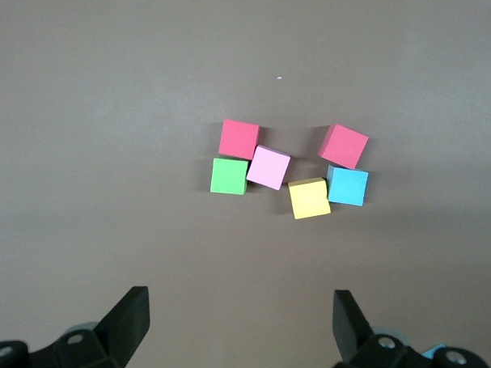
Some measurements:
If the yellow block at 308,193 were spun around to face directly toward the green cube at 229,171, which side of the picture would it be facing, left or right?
left
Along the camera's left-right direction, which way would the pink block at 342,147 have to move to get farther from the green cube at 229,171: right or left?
right
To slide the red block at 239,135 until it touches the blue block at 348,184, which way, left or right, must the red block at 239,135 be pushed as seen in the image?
right
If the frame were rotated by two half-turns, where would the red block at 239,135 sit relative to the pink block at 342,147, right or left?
left
